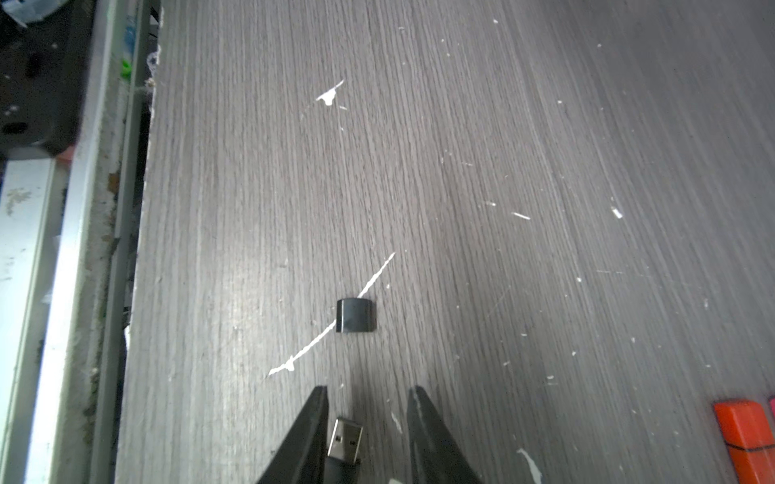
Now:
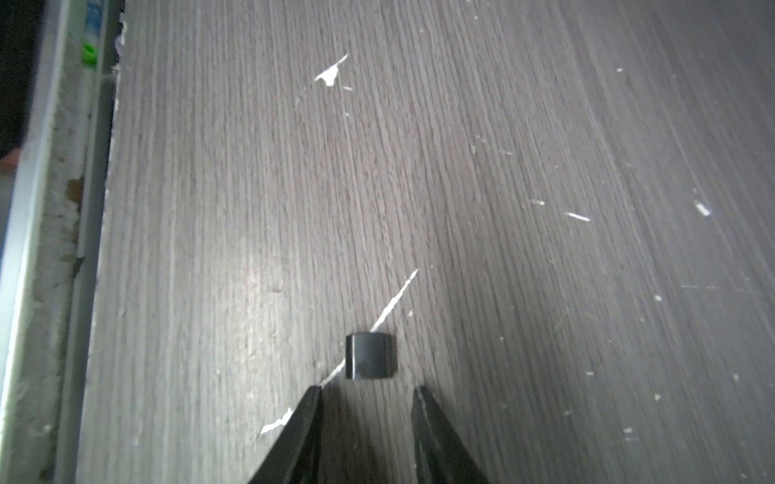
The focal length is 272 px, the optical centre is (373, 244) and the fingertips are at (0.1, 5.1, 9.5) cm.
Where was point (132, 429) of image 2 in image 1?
[166, 369]
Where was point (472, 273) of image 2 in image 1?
[437, 257]
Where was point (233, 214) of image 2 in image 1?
[248, 205]
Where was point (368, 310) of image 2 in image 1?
[355, 282]
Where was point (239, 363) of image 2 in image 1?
[252, 321]
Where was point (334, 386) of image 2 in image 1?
[327, 340]
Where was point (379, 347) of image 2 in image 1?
[362, 309]
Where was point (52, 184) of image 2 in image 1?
[99, 176]
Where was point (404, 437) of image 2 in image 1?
[380, 380]
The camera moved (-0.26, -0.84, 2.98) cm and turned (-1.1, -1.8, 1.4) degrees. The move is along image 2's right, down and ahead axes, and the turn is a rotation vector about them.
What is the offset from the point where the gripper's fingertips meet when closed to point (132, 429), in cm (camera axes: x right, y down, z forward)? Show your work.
Match in image 1: (166, 369)
Lens distortion: small
Without the rotation = (166, 369) rotated by (1.1, 1.8, -1.4) degrees = (184, 365)
Parallax in y = 365 − 429 = -64 px
Pixels from centre = 365 − 244 = 121 px
Depth = (focal length × move down − pixels from centre × move ahead) / parallax = (272 × (-0.84) − 121 × 2.98) / (-64) = (-228.48 − 360.58) / (-64) = -589.06 / (-64) = 9.2 cm
Right of the camera ≈ -8.2 cm
Down from the camera ≈ 5.9 cm
From the fingertips = (right, down, depth) − fingertips = (-8.2, 5.9, 9.2) − (0.1, 5.1, 9.5) = (-8.3, 0.8, -0.3) cm
Between the fingers? no
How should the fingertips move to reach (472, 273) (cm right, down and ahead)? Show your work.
Match in image 1: (437, 257)
Lens distortion: small
Without the rotation = (437, 257) rotated by (1.1, 1.8, -1.4) degrees = (446, 250)
Parallax in x = 446 − 472 = -26 px
Pixels from centre = 446 − 373 = 73 px
Depth = (focal length × move right − pixels from centre × move ahead) / parallax = (272 × (-0.26) − 73 × 2.98) / (-26) = (-70.72 − 217.54) / (-26) = -288.26 / (-26) = 11.1 cm
Right of the camera = (x − centre x) × depth / focal length = (472 − 373) × 11.1 / 272 = 4.0 cm
Down from the camera = (y − centre y) × depth / focal length = (273 − 244) × 11.1 / 272 = 1.2 cm
From the fingertips = (right, down, depth) − fingertips = (4.0, 1.2, 11.1) − (0.1, 5.1, 9.5) = (3.9, -3.9, 1.6) cm
Between the fingers? no
